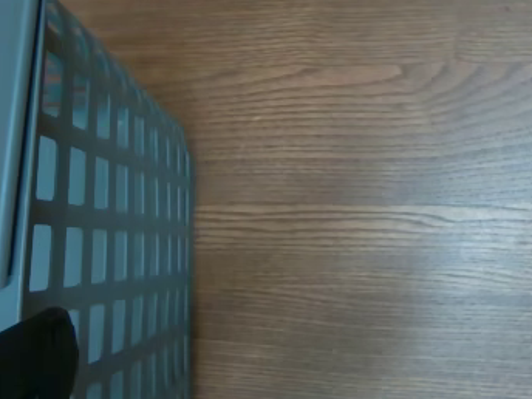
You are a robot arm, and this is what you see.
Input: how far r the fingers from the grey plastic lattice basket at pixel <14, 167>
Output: roughly 4.9in
